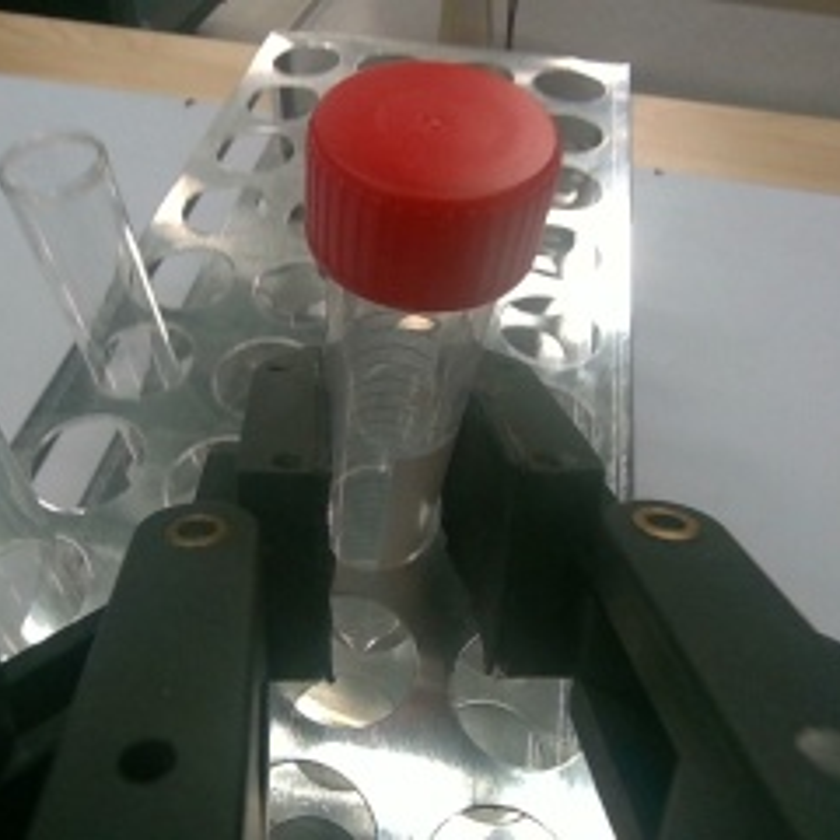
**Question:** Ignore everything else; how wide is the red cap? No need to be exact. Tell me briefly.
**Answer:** For the red cap, the width is 19 millimetres.

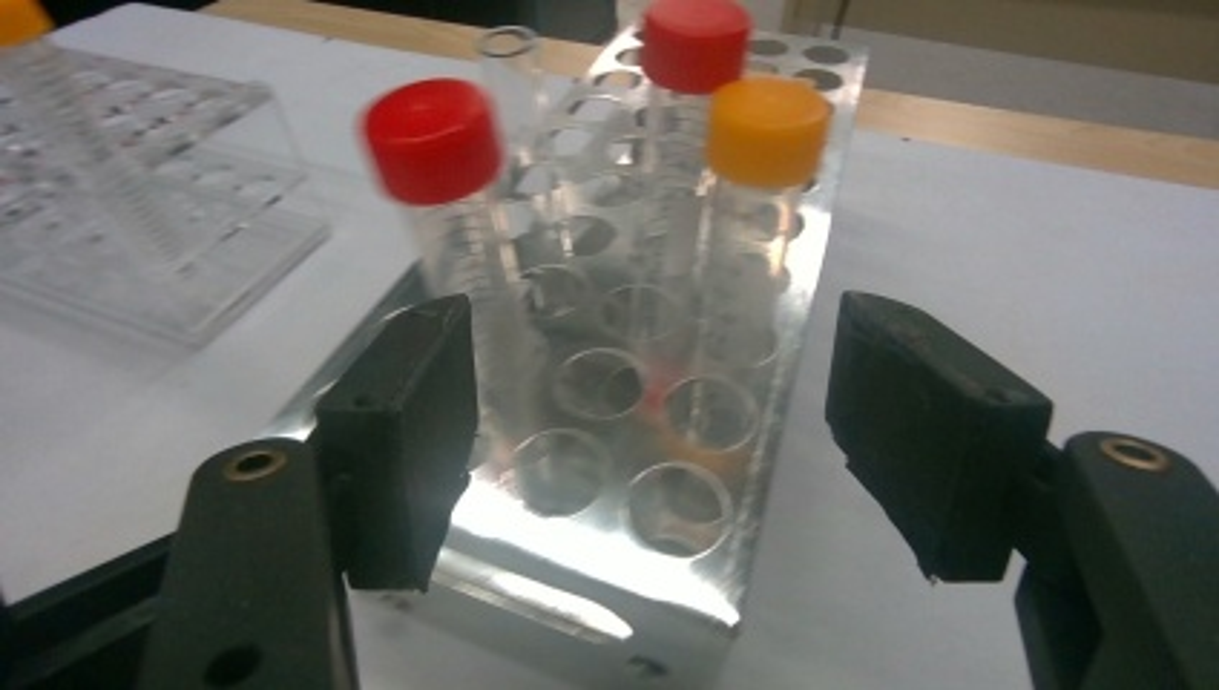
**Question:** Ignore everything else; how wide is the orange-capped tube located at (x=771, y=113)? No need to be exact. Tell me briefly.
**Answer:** For the orange-capped tube located at (x=771, y=113), the width is 18 millimetres.

